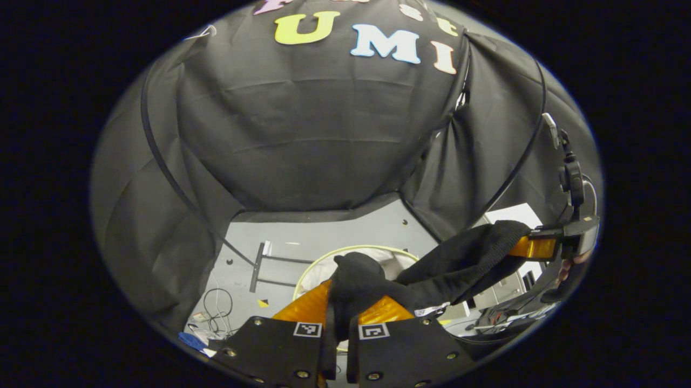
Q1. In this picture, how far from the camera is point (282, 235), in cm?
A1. 97.5 cm

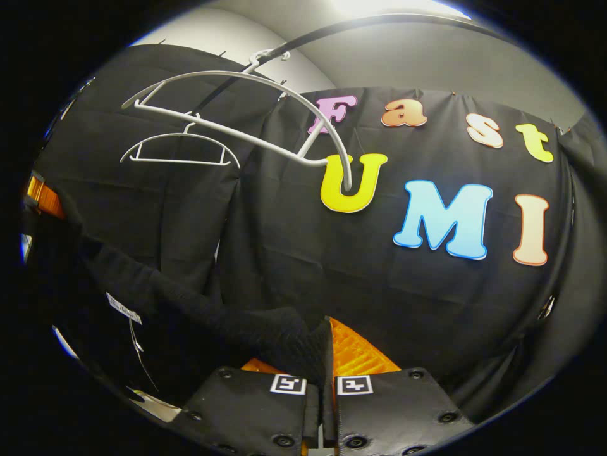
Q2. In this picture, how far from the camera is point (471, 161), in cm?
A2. 57.8 cm

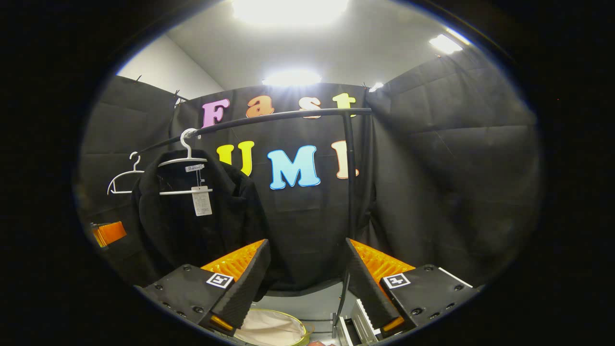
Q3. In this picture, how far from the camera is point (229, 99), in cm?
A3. 110.0 cm

